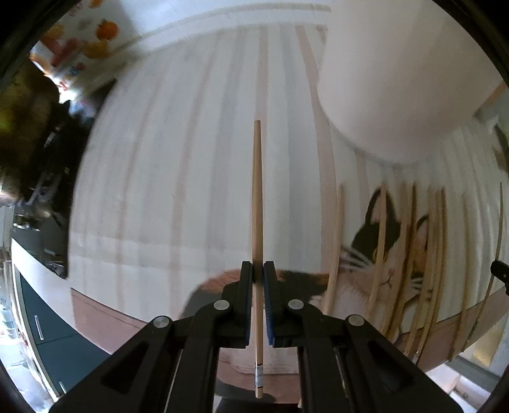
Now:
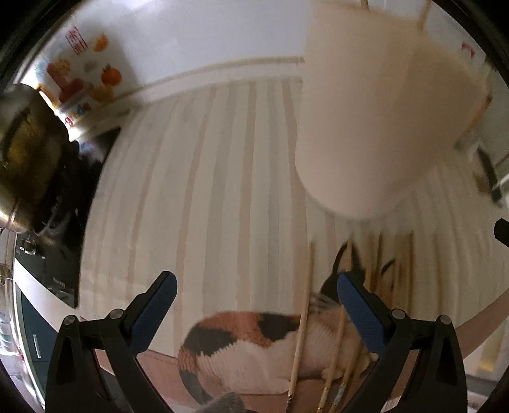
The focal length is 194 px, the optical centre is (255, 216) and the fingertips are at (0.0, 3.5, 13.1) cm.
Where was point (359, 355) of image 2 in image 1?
[390, 326]
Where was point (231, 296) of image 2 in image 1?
[242, 249]
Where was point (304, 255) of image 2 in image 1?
[333, 199]
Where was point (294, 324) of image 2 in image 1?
[321, 285]
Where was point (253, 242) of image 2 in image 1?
[269, 184]
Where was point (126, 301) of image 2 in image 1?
[116, 262]
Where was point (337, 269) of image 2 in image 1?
[370, 218]
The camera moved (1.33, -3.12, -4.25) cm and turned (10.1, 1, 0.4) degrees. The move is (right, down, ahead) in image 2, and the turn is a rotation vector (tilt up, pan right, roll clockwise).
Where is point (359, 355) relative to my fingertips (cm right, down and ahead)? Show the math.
Same point in image 1: (390, 326)
Lens distortion: too large to triangulate
Depth by eye ≈ 16.3 cm
Right of the camera ≈ 12.5 cm
Down from the camera ≈ 16.8 cm
Offset = (right, down, depth) - fingertips = (12.5, 16.8, 16.3) - (0.0, 3.5, 13.1) = (12.5, 13.3, 3.2) cm
Would the fingertips close on that exact spot? no
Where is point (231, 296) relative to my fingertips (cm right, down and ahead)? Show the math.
Same point in image 1: (242, 249)
Lens distortion: too large to triangulate
Depth by eye ≈ 20.6 cm
Right of the camera ≈ -2.7 cm
Down from the camera ≈ 9.1 cm
Offset = (right, down, depth) - fingertips = (-2.7, 9.1, 20.6) - (0.0, 3.5, 13.1) = (-2.7, 5.6, 7.5) cm
Would the fingertips close on that exact spot? no
